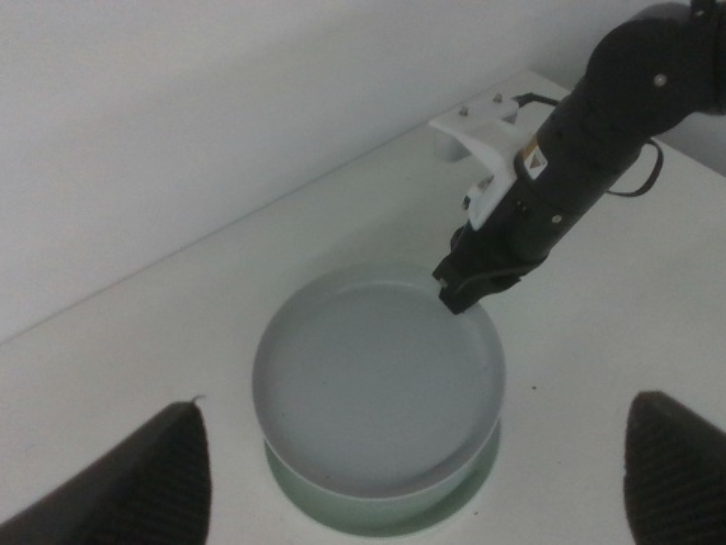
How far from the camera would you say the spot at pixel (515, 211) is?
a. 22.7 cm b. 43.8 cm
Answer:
b.
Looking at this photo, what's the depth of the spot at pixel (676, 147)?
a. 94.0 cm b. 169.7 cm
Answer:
a.
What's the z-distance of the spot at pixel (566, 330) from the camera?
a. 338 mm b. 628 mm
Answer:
b.
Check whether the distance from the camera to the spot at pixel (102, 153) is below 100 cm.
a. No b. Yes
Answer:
b.
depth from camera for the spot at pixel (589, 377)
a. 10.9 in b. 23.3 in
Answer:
b.
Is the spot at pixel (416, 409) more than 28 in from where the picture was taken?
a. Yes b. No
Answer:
b.
